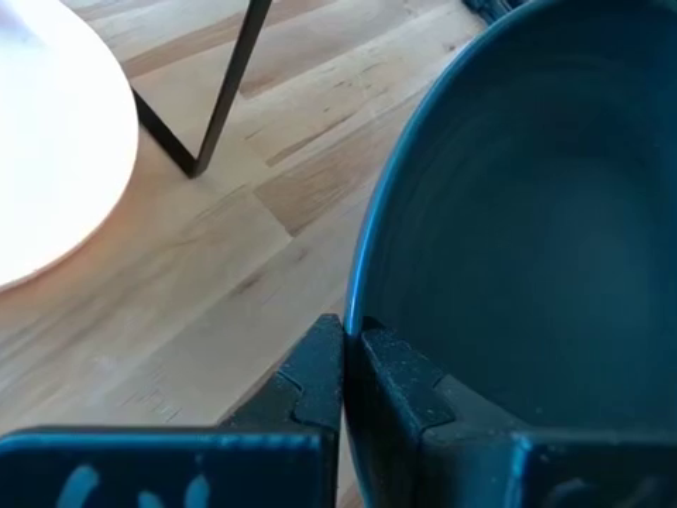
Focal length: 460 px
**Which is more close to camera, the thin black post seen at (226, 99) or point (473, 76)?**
Point (473, 76) is in front.

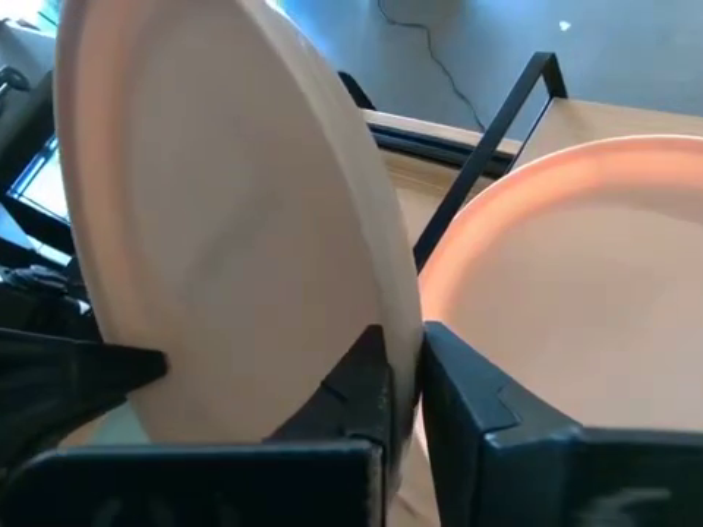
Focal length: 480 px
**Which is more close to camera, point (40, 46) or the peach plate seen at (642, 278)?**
The peach plate seen at (642, 278) is in front.

